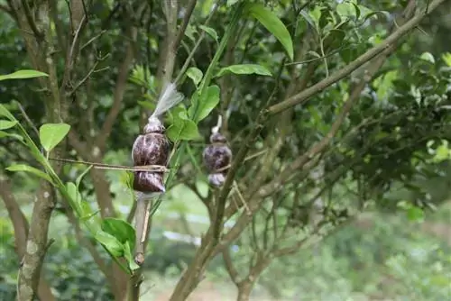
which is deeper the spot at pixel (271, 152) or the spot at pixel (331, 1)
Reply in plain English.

That's the spot at pixel (271, 152).

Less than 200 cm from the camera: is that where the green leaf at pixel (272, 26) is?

yes

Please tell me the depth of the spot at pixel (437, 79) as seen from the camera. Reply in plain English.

167 cm or so.

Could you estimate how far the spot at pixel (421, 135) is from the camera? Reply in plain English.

The camera is 175 cm from the spot at pixel (421, 135).

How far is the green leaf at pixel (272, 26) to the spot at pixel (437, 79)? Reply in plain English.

~47 cm

